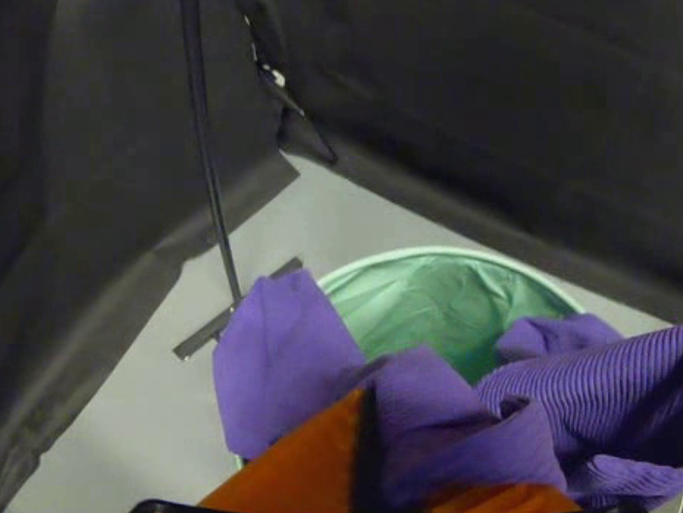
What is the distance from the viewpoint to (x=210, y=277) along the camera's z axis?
95.0 centimetres

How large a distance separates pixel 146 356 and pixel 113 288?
16.2cm

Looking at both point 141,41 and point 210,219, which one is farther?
point 210,219

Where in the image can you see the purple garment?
(630, 397)

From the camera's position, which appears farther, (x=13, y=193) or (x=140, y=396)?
(x=140, y=396)

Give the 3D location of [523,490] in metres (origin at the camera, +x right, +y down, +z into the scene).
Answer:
(0.042, 0.068, 0.098)

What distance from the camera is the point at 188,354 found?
863 mm

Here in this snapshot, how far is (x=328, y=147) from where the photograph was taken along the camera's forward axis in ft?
3.359

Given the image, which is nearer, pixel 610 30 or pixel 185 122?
pixel 610 30

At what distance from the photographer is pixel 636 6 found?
17.40 inches

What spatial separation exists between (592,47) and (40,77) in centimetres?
80.5

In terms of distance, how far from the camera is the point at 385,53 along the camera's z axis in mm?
736

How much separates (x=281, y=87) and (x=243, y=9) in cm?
21.9

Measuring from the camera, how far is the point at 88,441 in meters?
0.773

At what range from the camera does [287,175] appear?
1059 mm

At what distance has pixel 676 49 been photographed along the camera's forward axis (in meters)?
0.457

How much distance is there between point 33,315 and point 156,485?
0.408 m

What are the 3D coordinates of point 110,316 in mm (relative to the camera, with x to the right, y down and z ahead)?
(-455, 146, 846)
